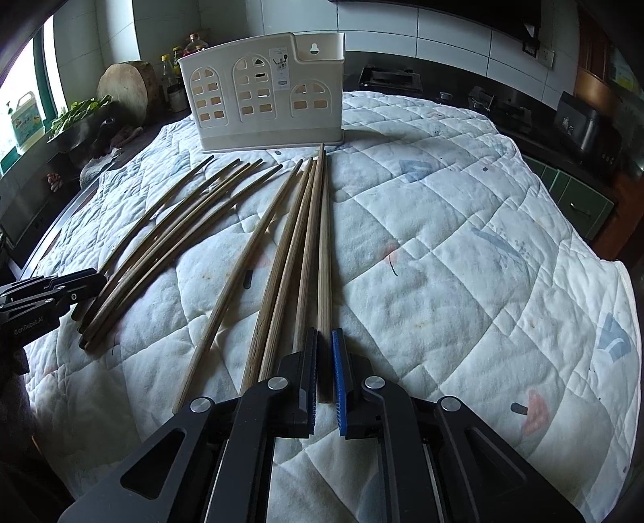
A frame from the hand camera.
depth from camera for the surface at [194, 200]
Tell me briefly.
Looks like 20.8cm.
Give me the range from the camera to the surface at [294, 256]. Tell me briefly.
15.7cm.
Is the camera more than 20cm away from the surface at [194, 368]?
no
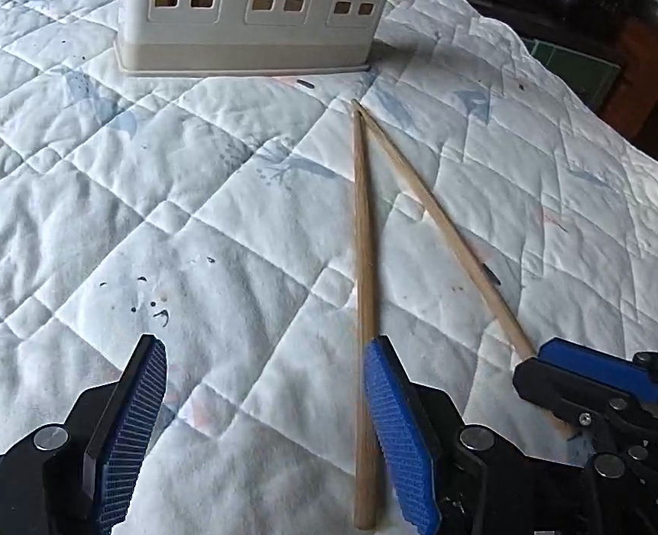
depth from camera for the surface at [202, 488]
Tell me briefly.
Looks like 13.3cm.
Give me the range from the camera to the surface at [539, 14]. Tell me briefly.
88.4cm.
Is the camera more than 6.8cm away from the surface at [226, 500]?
yes
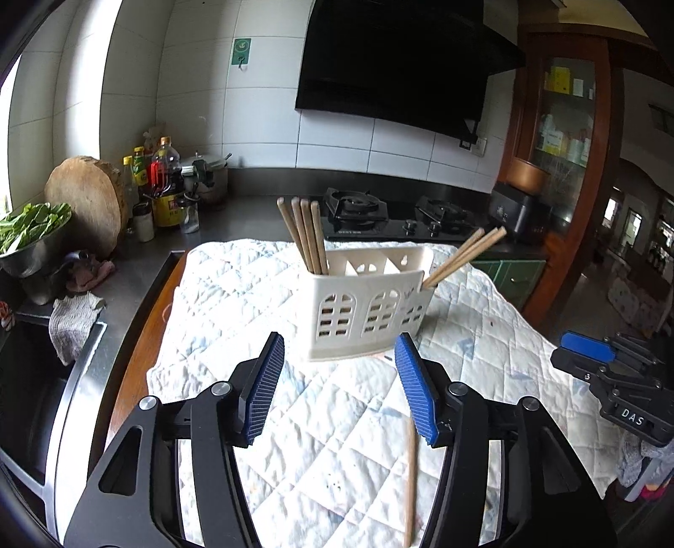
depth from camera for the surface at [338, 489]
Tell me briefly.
Looks like 19.7cm.
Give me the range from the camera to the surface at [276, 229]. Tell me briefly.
76.2cm.
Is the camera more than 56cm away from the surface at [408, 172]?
yes
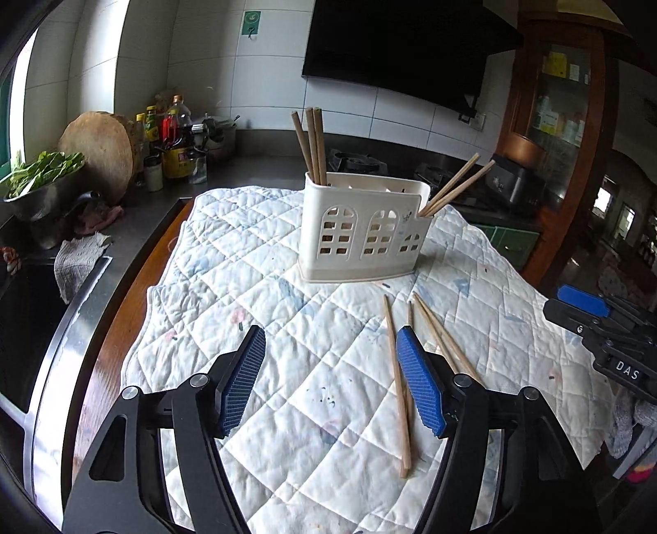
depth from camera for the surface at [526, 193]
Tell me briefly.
Looks like 89.2cm.
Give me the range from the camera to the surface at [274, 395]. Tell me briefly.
21.9cm.
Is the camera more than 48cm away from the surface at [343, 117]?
yes
